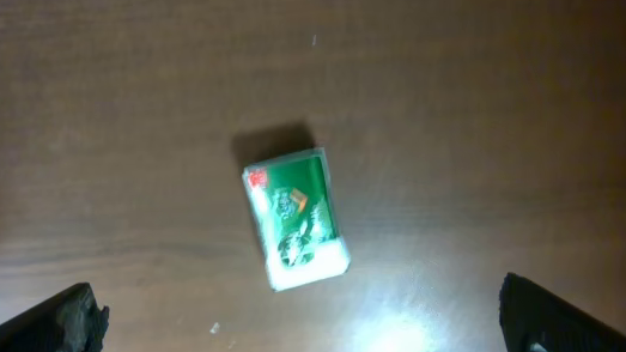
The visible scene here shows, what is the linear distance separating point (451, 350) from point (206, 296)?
0.20m

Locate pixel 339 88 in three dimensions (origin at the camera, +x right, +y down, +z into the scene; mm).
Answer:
(18, -63, 279)

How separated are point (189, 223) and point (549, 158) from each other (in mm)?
276

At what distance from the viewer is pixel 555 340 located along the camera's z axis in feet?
0.25

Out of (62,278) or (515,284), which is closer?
(515,284)

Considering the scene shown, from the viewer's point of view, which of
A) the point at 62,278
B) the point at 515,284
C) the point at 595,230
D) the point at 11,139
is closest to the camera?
the point at 515,284

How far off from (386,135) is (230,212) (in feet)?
0.42

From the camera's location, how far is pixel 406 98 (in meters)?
0.28

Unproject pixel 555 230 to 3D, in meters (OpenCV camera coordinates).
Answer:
(0.188, 0.042, 0.317)

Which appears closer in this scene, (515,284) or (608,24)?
(515,284)

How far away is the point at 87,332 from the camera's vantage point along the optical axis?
0.08 meters

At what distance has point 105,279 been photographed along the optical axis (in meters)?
0.29

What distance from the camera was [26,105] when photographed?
257mm

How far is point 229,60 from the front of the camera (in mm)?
267

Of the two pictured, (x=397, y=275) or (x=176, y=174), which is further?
(x=397, y=275)

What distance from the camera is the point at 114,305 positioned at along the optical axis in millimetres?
292

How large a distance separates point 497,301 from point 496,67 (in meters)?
0.18

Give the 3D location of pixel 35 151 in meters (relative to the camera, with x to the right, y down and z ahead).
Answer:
(-0.201, -0.018, 0.264)

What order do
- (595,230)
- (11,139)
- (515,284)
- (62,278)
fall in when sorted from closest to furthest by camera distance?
(515,284) → (11,139) → (62,278) → (595,230)

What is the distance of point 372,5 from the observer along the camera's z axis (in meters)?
0.27

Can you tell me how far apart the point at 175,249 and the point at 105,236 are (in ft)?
0.17

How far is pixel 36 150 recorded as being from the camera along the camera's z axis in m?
0.26

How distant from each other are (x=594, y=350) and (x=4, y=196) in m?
0.34
